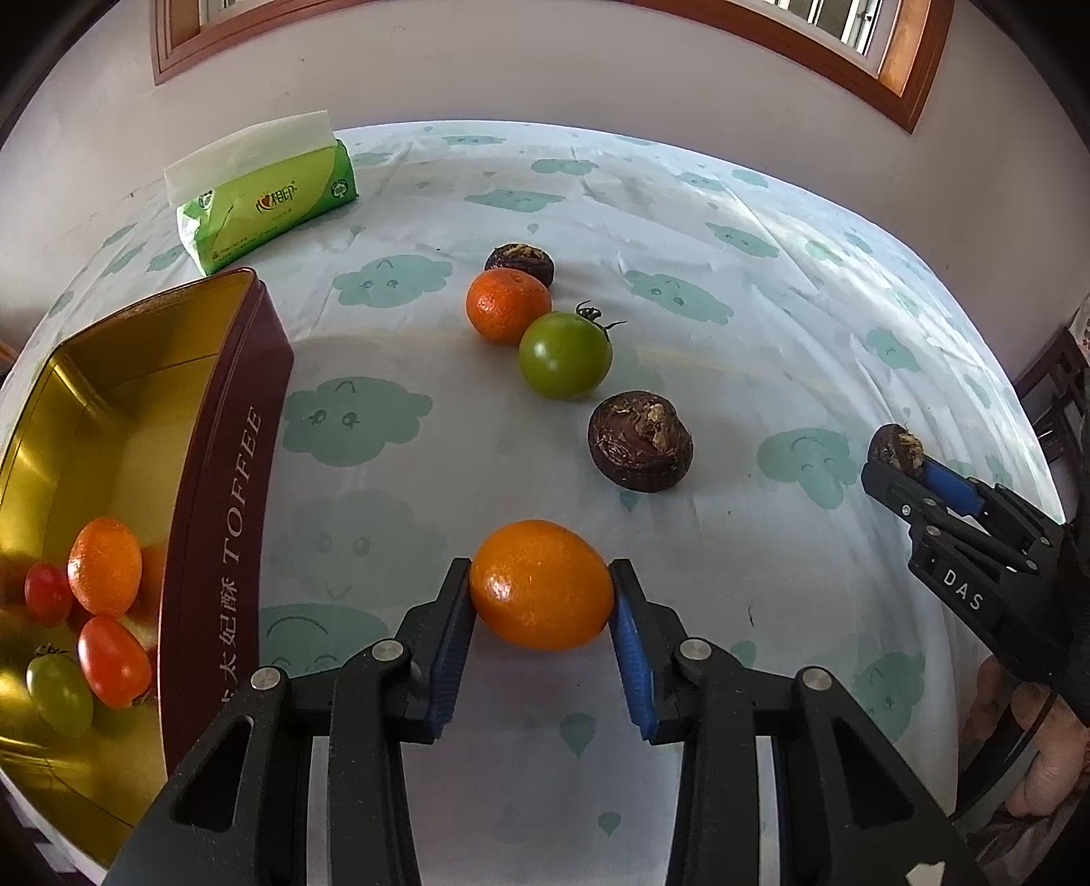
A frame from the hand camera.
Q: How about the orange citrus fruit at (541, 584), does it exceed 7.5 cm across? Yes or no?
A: No.
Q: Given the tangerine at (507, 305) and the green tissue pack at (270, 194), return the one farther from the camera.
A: The green tissue pack.
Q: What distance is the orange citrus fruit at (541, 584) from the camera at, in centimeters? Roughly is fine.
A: 10 cm.
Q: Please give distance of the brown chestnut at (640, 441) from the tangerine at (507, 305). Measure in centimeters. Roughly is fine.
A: 8 cm.
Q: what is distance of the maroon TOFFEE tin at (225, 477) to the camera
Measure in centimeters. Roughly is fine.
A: 11 cm.
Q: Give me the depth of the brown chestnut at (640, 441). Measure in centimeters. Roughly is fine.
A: 14 cm.
